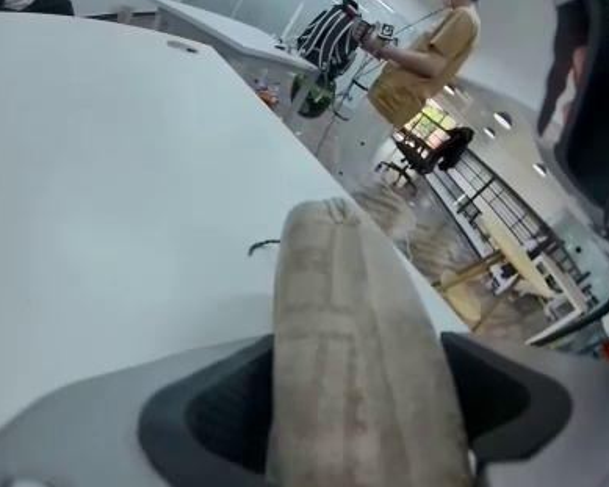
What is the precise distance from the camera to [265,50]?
0.668 m

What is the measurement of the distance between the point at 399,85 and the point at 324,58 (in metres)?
0.563

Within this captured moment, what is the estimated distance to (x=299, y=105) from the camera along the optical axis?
1357 millimetres

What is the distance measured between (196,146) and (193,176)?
0.146 feet

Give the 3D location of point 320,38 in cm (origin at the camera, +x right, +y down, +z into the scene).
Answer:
(3.4, -107.1, 98.3)

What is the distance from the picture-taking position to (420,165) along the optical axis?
2.414 meters

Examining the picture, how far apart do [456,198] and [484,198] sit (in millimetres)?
489

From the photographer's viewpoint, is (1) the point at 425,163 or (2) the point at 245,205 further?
(1) the point at 425,163

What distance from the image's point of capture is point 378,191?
7.563ft

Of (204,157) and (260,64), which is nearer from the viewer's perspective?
(204,157)

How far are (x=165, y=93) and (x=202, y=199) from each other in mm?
179

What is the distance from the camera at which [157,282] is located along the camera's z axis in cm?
12.4

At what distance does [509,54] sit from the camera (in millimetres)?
2259

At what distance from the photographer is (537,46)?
1768 mm

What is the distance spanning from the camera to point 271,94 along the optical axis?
1.705 m

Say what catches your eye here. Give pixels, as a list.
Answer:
- glasses case [368,418]
- white table [47,213]

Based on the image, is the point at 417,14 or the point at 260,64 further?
the point at 417,14

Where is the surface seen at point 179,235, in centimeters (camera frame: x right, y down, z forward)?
(-8.0, -0.4, 14.8)
